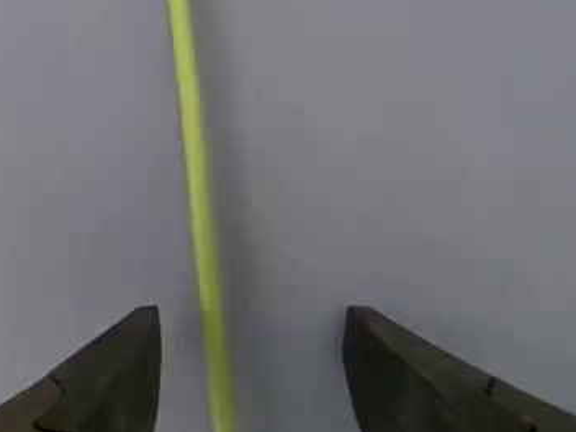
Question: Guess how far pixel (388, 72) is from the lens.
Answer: 110mm

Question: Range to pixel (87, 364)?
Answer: 72mm

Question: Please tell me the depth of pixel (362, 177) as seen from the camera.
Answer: 109mm

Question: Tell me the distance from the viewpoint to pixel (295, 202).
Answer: 109mm

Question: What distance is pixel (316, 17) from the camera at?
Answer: 110mm

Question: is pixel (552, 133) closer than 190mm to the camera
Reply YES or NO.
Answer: YES

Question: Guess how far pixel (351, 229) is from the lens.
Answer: 109mm

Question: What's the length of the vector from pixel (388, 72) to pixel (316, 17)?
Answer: 18mm

